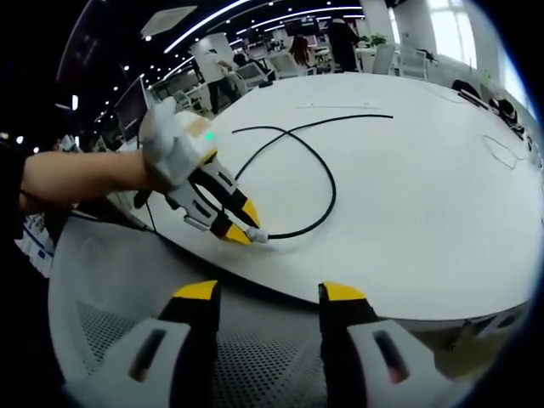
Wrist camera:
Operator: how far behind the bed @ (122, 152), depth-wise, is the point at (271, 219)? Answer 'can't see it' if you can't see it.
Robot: can't see it
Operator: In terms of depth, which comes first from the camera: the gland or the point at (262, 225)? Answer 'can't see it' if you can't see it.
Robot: The gland
